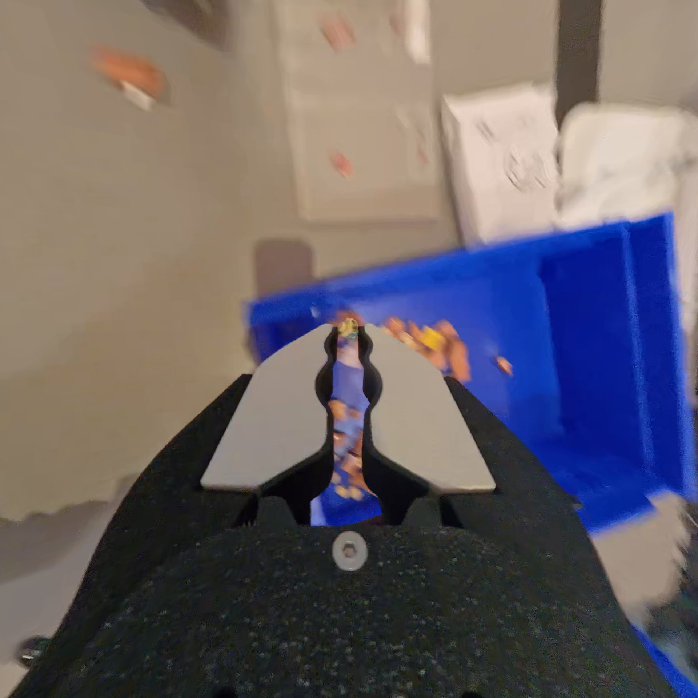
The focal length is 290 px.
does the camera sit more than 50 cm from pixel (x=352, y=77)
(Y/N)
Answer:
N.
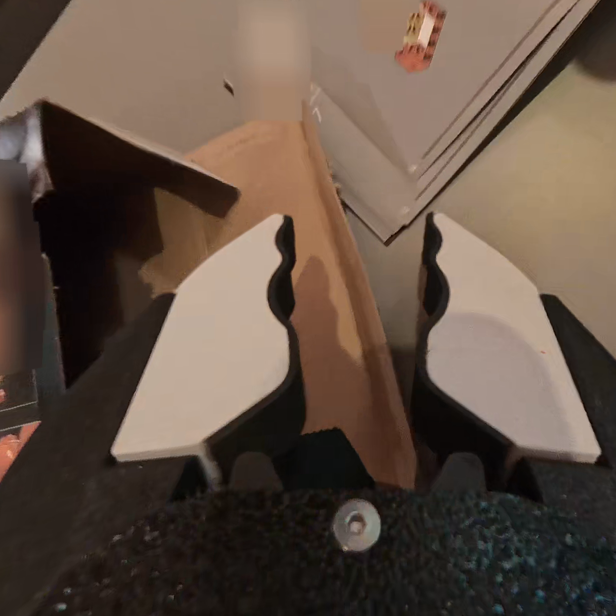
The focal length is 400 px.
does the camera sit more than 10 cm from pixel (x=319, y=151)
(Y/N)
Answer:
Y.
